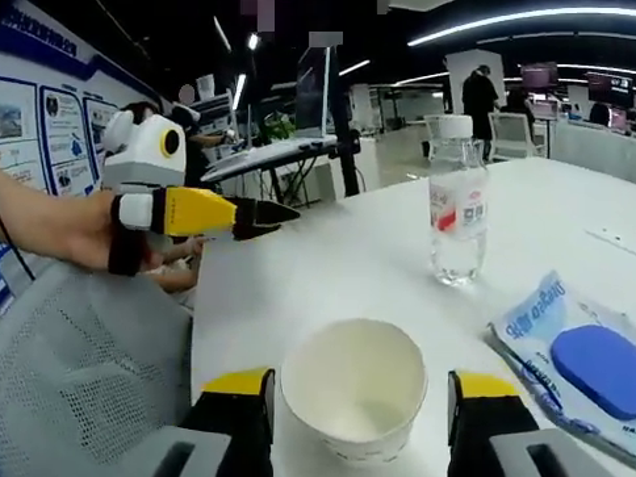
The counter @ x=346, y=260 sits 37.4 centimetres from the camera.
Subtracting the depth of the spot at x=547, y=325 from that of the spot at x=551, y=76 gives 176.2 centimetres.
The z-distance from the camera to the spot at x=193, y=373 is 22.9 centimetres.
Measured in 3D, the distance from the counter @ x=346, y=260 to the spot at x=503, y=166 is 69.9 centimetres.
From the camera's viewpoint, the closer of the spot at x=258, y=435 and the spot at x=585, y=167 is the spot at x=258, y=435.
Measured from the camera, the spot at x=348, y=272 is 34.5 centimetres away.
